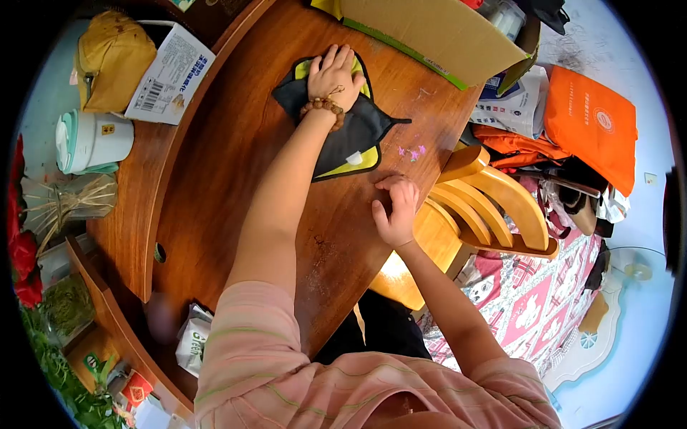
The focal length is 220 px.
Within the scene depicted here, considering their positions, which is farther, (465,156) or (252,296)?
(465,156)

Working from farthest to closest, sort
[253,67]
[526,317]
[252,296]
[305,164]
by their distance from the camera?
[526,317], [253,67], [305,164], [252,296]

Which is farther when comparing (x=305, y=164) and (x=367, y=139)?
(x=367, y=139)

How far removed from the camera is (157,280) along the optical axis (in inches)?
19.12

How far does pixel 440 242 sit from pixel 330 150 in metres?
0.617

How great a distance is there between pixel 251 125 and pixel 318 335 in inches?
20.51

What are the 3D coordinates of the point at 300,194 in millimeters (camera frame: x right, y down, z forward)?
(-63, -40, 312)

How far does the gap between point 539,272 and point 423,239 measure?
74.5 centimetres

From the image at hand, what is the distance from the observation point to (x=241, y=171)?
422mm

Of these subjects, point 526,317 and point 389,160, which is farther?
point 526,317

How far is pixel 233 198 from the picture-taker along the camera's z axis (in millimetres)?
433

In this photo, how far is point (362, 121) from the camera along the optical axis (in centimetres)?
38.7

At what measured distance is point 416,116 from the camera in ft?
1.299

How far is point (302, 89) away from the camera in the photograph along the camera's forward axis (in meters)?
0.363

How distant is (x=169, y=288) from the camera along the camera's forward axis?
484mm

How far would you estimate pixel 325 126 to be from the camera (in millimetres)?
337

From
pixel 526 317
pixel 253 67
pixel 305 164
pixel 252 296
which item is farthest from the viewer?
pixel 526 317

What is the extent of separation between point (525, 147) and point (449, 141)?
411mm

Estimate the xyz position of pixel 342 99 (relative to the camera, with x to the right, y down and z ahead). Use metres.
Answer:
(-0.003, -0.214, 0.343)

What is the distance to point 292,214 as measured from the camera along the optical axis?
0.979 ft

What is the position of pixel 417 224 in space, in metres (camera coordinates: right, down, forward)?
(0.269, 0.008, 0.777)

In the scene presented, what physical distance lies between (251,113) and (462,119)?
45.4 cm

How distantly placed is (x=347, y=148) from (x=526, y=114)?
553 millimetres
